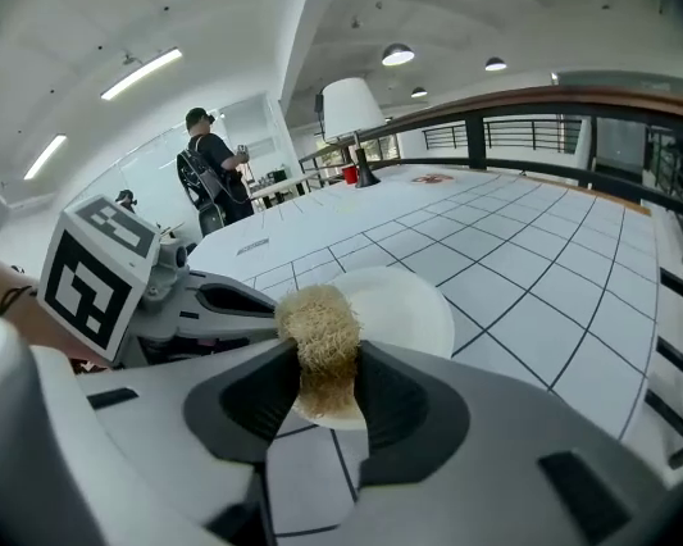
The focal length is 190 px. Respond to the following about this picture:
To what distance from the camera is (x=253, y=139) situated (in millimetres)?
3127

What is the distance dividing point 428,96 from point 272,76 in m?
5.307

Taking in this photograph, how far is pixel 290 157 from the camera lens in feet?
10.256

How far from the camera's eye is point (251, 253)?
0.417 metres

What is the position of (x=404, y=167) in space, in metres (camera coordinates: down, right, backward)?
(-0.479, 0.295, -0.789)

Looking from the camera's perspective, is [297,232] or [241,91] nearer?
[297,232]

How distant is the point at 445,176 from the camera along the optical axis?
0.524 m

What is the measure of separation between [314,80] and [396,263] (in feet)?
19.144

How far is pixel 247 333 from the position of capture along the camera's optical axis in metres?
0.135

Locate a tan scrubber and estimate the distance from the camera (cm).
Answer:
(323, 344), 10.3 cm

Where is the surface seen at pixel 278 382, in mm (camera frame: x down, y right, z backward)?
(57, -31, -91)

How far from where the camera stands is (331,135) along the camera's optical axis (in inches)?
21.03

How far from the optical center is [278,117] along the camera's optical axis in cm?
266.9

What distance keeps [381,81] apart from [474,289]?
21.920 ft

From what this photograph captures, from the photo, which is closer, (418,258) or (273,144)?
(418,258)

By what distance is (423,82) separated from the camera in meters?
4.125

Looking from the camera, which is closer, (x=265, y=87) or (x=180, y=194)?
(x=265, y=87)

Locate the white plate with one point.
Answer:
(418,313)

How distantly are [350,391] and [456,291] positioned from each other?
143 mm
